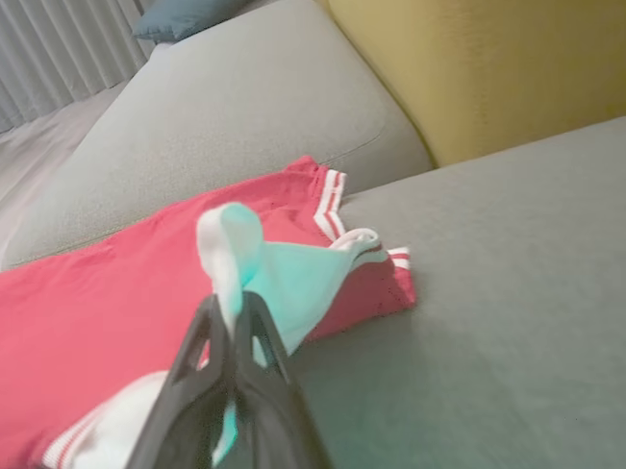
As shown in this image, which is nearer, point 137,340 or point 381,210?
point 137,340

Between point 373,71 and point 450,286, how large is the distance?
590 mm

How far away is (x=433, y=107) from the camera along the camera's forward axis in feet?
1.71

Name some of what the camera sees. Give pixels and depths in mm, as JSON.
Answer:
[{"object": "yellow backrest", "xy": [523, 2], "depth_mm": 400}]

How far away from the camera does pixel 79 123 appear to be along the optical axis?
2835 millimetres

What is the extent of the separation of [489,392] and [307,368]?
2.89 inches

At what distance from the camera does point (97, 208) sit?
55.7cm

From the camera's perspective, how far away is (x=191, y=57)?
1.12 metres

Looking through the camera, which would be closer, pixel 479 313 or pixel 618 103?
pixel 479 313

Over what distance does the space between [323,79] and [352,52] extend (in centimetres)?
15.7

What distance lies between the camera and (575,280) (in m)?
0.22

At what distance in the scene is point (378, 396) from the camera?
0.19m

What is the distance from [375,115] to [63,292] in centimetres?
39.3

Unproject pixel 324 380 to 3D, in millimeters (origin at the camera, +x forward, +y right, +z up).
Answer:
(206, 5, -64)

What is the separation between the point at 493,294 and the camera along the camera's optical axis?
0.23m

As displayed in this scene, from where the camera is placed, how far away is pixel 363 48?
818 millimetres

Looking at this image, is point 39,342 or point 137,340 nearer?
point 137,340

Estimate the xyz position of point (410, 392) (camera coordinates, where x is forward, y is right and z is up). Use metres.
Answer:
(0.192, 0.038, -0.063)
